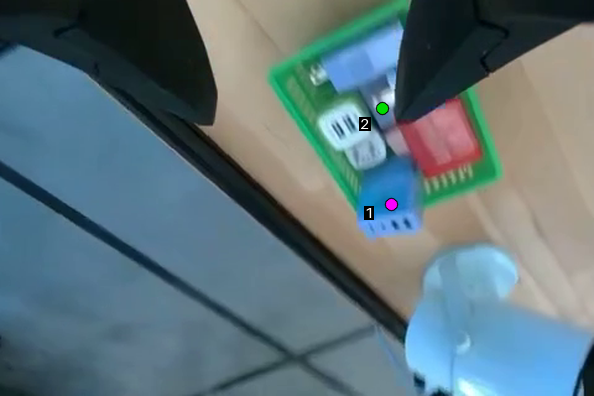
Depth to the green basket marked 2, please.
10.4 inches
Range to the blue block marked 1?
11.5 inches
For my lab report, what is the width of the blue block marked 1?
1.9 inches
